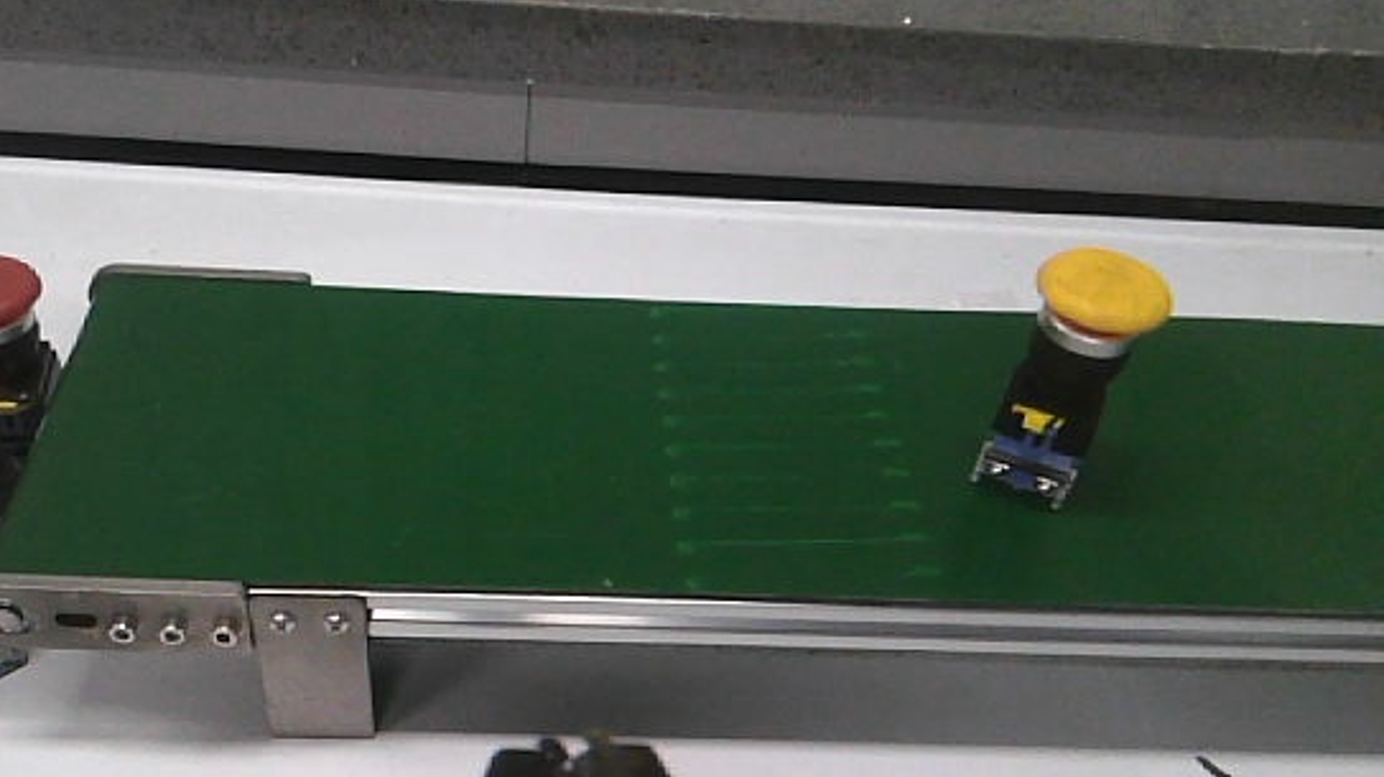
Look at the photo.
Measure the green conveyor belt @ x=248, y=431 to the yellow button @ x=1104, y=291, straight line.
[A] 5 inches [B] 10 inches [C] 41 inches [D] 21 inches
Answer: [B]
i wonder if the yellow button @ x=1104, y=291 is wider than 0.6 inches
[A] Yes [B] No
Answer: [A]
